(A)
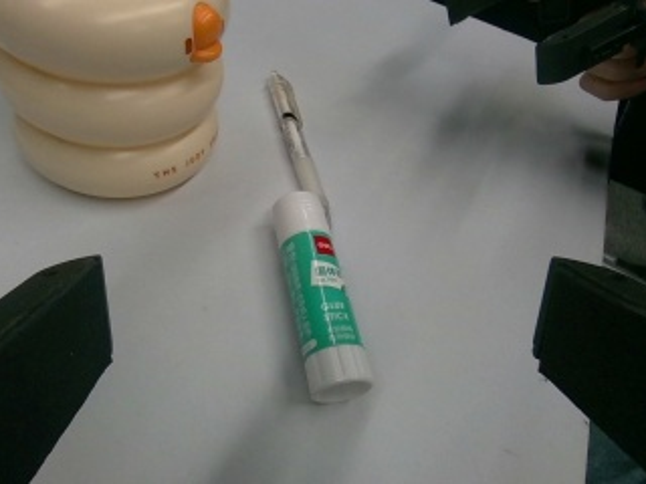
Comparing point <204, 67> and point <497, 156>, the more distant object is point <497, 156>.
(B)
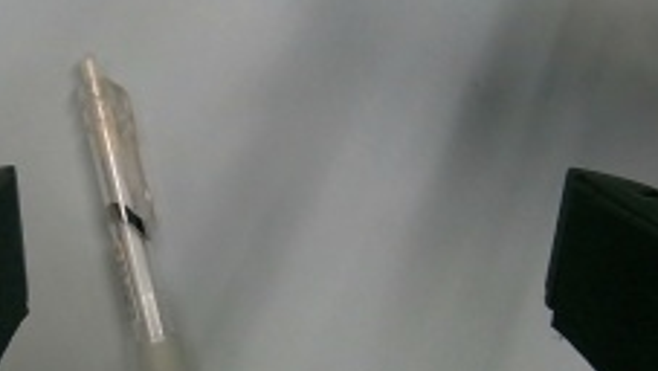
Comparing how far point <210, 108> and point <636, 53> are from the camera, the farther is point <636, 53>.
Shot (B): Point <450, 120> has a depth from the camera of 0.237 m.
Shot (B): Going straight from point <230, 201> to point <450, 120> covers 0.087 m.
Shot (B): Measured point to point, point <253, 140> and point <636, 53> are 0.163 m apart.
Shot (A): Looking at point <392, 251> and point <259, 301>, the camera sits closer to point <259, 301>.
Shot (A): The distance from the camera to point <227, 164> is 0.253 m.
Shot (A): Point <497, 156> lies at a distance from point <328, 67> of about 0.145 m.
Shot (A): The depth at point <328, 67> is 0.348 m.
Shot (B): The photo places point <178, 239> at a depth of 0.195 m.
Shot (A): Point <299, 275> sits 0.191 m from the camera.
